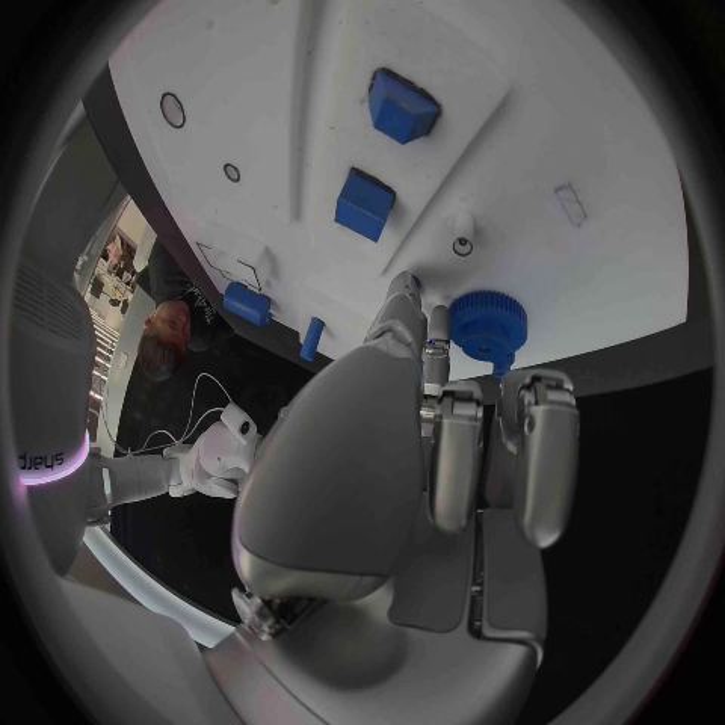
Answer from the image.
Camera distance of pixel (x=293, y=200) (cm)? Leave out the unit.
10.0
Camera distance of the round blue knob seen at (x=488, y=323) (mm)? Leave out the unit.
115
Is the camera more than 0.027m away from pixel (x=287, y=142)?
yes
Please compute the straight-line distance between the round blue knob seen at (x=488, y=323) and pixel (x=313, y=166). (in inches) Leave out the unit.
4.9
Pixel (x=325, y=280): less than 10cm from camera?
no
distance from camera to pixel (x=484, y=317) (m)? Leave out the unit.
0.116
